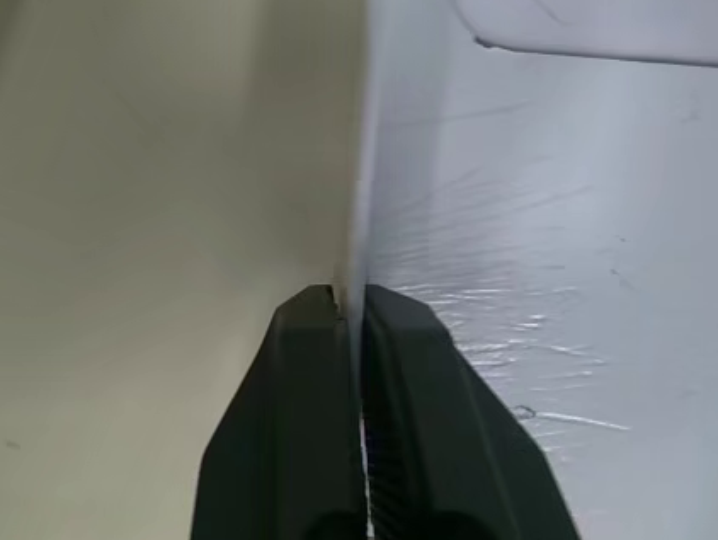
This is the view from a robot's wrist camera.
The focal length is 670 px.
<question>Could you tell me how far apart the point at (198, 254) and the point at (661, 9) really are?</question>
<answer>Somewhere around 8.6 cm.</answer>
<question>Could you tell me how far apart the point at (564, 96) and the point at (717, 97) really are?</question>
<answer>Somewhere around 2.6 cm.</answer>
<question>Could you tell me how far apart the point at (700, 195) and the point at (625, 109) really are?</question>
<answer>Somewhere around 1.9 cm.</answer>
